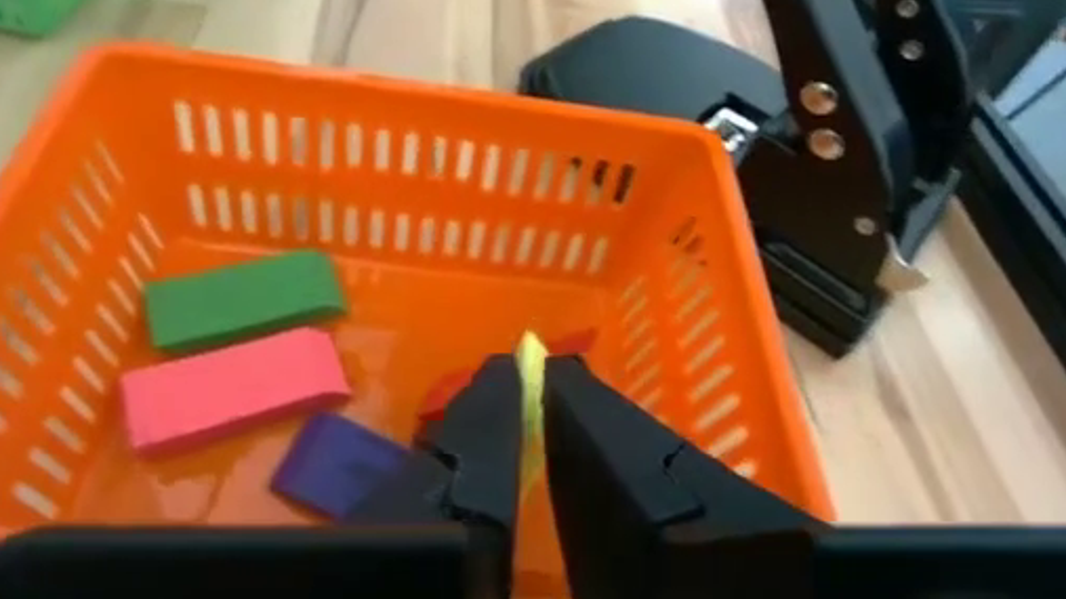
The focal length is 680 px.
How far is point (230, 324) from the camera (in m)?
0.172
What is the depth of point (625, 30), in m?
0.273
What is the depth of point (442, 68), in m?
0.264
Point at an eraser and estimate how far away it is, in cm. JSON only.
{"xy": [194, 398], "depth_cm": 15.9}
